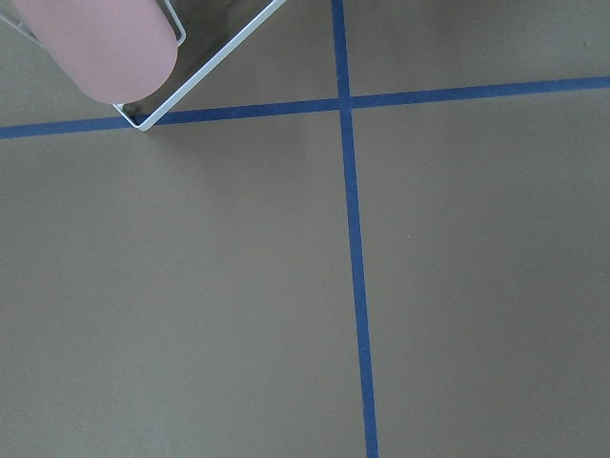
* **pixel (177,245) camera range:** 37 centimetres.
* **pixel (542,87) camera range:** 37 centimetres.
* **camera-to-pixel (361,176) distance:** 37 centimetres.
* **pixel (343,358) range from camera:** 37 centimetres.
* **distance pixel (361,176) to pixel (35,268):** 29 centimetres.
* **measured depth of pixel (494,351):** 37 centimetres.
